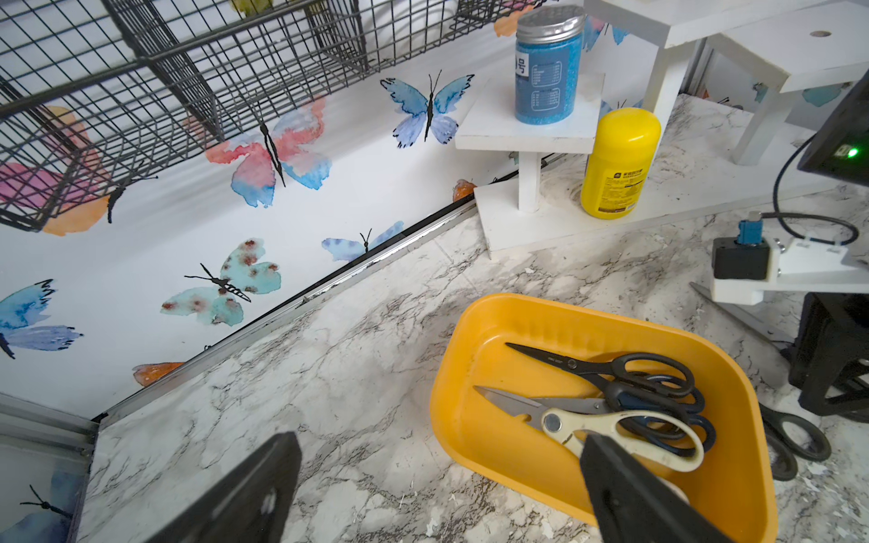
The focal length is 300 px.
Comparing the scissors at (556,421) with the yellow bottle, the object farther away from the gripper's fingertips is the yellow bottle.
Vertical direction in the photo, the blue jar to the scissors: down.
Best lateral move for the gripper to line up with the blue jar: right.
